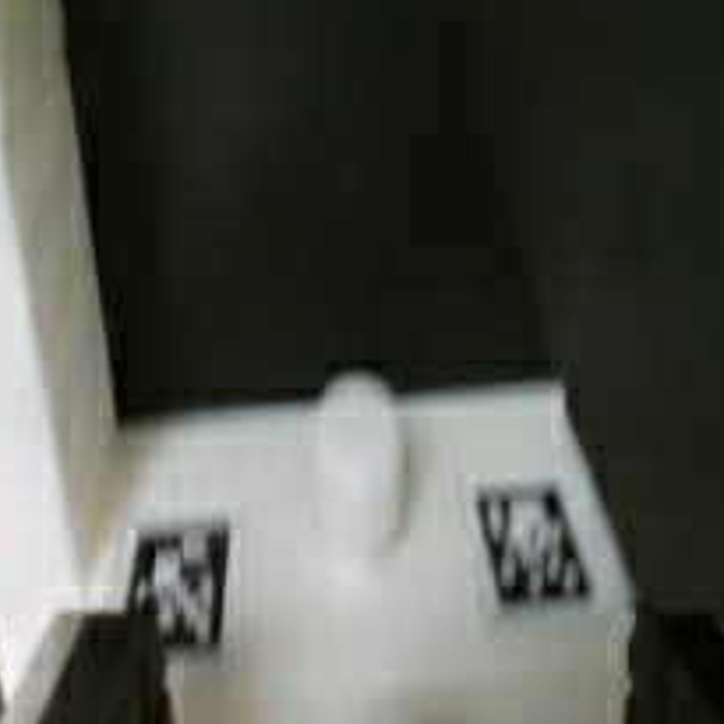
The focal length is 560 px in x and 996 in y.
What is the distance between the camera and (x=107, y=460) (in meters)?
0.132

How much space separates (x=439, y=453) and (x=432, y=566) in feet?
0.067

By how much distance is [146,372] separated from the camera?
5.33 inches

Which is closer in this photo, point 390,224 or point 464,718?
point 464,718

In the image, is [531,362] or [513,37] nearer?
[513,37]

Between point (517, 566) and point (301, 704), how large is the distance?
0.162 feet

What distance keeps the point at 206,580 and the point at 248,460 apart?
0.021 m

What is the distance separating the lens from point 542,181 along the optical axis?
0.430 feet

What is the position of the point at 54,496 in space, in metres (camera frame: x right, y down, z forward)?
(-0.061, 0.015, 0.111)

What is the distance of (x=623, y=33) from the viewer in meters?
0.122

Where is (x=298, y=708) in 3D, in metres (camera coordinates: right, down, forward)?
(-0.012, 0.038, 0.108)

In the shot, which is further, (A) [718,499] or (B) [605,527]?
(A) [718,499]

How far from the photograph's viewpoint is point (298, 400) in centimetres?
14.2

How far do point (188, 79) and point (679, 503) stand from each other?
151 mm

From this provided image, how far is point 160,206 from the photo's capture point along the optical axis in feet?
0.404

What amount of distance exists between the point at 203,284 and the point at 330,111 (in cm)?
3.8

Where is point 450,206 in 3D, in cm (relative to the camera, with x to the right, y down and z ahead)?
(2.1, -2.0, 13.0)

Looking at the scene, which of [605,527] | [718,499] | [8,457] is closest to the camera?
[8,457]

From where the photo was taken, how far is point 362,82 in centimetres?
11.9

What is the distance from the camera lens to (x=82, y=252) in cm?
11.9

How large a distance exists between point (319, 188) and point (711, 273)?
3.98 inches

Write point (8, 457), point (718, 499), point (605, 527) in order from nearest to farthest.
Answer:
1. point (8, 457)
2. point (605, 527)
3. point (718, 499)

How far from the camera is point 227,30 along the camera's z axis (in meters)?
0.113
